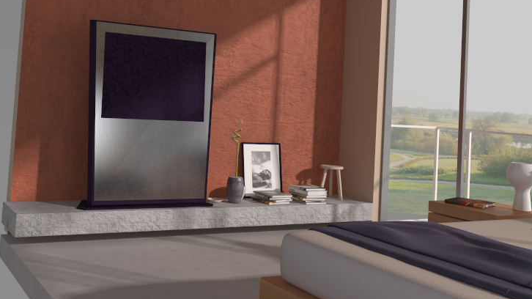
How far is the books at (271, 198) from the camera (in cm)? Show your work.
Endpoints: (252, 195), (290, 201)
True size ≈ 37.9 cm
Size in the image = √((290 - 252)² + (201 - 195)²) = 38 px
Focal length ≈ 650 px
Distance = focal length · true size / size in the image = 650 · 37.9 / 38 = 648.3 cm
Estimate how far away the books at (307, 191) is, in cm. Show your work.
Endpoints: (288, 190), (327, 191)
True size ≈ 39.1 cm
Size in the image = √((327 - 288)² + (191 - 190)²) = 39 px
Distance = focal length · true size / size in the image = 650 · 39.1 / 39 = 651.7 cm
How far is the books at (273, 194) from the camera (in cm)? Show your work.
Endpoints: (254, 193), (291, 194)
True size ≈ 35.7 cm
Size in the image = √((291 - 254)² + (194 - 193)²) = 37 px
Distance = focal length · true size / size in the image = 650 · 35.7 / 37 = 627.2 cm
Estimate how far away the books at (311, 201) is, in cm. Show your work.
Endpoints: (292, 200), (326, 202)
True size ≈ 33.9 cm
Size in the image = √((326 - 292)² + (202 - 200)²) = 34 px
Distance = focal length · true size / size in the image = 650 · 33.9 / 34 = 648.1 cm
